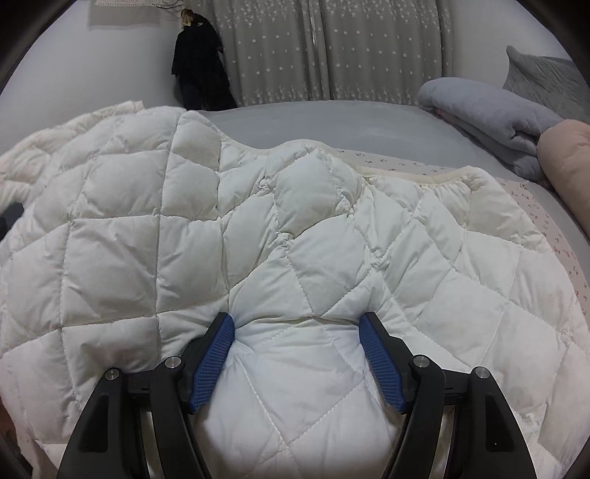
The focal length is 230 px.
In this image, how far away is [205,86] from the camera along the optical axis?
1.482 m

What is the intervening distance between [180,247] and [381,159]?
344 millimetres

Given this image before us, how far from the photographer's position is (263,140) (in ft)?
1.608

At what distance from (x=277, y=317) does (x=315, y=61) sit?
219.1 cm

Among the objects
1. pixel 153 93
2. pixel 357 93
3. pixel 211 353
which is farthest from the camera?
pixel 357 93

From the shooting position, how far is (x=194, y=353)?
80mm

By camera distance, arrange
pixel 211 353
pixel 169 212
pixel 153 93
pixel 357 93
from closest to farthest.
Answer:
pixel 211 353 → pixel 169 212 → pixel 153 93 → pixel 357 93

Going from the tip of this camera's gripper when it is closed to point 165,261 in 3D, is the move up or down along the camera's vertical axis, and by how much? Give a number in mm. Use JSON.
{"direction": "up", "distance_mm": 34}

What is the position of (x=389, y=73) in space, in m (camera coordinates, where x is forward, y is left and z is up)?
(1.407, -0.821, 1.620)

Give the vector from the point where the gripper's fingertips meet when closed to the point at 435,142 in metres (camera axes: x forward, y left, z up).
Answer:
(0.314, -0.348, 0.325)

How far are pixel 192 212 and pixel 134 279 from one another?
0.054 m

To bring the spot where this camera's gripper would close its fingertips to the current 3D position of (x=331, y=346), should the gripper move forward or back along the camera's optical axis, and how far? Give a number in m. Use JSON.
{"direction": "back", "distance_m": 0.027}

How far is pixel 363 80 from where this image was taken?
59.36 inches

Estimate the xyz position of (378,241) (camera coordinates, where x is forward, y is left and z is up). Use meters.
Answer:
(0.133, -0.050, 0.009)

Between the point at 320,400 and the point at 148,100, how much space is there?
212.1 cm

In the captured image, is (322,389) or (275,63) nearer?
(322,389)

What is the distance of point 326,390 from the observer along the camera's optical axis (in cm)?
8.4

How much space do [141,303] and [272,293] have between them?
6.9 cm

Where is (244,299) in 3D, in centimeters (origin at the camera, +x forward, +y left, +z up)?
(12.2, 2.9, -2.4)

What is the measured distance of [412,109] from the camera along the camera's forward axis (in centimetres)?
80.7

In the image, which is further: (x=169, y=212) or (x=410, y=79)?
(x=410, y=79)

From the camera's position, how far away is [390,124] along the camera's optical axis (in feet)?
1.832

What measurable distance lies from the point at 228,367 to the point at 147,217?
89mm

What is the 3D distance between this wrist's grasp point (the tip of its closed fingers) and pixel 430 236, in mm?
105

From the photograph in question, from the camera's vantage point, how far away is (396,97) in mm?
1553

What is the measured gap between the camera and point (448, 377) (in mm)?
62

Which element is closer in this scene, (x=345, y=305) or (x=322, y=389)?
(x=322, y=389)
